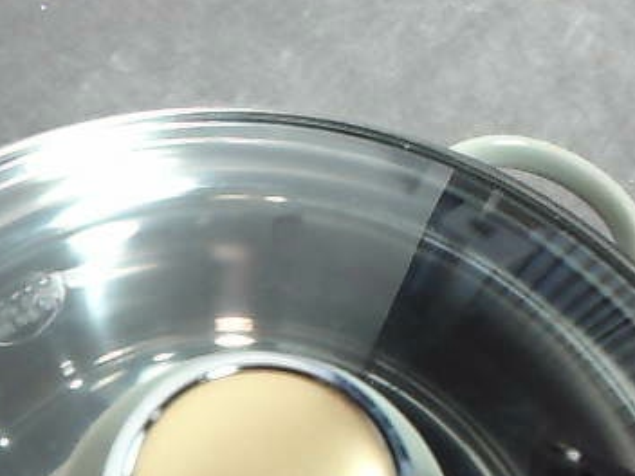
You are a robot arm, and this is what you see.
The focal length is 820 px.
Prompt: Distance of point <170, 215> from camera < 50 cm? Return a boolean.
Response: true

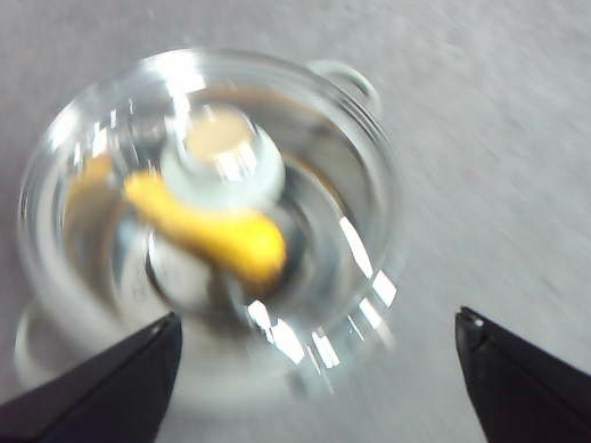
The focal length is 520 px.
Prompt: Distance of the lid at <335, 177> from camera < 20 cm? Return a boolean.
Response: false

